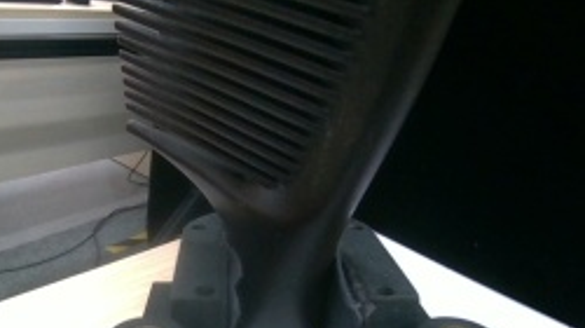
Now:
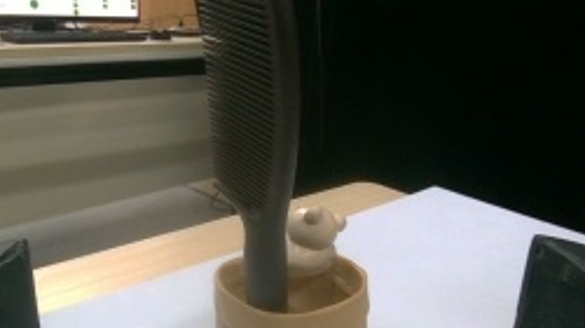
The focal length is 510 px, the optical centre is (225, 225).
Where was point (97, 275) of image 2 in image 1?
out of view
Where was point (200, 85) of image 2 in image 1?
[119, 56]
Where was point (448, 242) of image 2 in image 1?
hidden
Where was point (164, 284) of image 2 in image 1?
out of view
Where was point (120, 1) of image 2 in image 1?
out of view
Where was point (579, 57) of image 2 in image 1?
[491, 90]
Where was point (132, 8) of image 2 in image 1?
out of view
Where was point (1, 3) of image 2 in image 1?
out of view
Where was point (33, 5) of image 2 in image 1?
out of view
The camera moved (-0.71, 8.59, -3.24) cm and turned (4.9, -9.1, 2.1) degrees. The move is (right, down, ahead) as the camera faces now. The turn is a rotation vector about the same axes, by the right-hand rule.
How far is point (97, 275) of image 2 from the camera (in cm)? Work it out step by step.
Match in image 1: out of view, so can't triangulate
Depth ≈ 43.4 cm
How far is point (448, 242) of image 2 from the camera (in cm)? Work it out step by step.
Match in image 1: hidden, so can't triangulate
Depth ≈ 47.6 cm
